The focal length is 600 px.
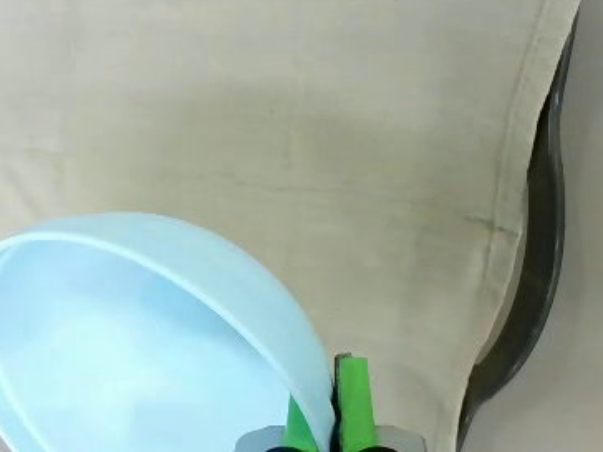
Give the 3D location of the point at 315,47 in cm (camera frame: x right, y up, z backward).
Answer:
(0.5, 6.1, -19.9)

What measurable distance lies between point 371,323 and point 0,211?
191 mm

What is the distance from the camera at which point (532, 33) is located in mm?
167

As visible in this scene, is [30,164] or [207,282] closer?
[207,282]

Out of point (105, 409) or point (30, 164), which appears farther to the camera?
point (30, 164)

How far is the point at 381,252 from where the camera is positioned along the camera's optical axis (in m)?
0.23

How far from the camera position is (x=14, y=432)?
6.30 inches

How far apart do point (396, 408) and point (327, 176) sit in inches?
4.27

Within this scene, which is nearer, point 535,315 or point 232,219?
point 535,315

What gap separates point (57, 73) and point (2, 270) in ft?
0.39

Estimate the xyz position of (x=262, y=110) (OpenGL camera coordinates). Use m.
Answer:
(-0.014, 0.042, -0.215)

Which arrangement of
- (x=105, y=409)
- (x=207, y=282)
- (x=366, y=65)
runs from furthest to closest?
1. (x=366, y=65)
2. (x=105, y=409)
3. (x=207, y=282)

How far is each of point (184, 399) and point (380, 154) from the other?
10.5cm

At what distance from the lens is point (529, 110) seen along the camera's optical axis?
17.2 centimetres

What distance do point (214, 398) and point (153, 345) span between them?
0.077ft

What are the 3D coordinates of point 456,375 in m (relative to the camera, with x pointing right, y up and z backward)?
(0.061, -0.059, -0.226)

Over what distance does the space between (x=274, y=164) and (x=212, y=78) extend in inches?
1.55

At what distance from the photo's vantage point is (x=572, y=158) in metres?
0.19

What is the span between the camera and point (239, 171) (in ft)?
0.75

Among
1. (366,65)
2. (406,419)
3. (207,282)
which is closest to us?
(207,282)

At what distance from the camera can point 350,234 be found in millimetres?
226

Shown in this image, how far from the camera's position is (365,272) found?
232 mm

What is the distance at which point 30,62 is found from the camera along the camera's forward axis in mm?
238
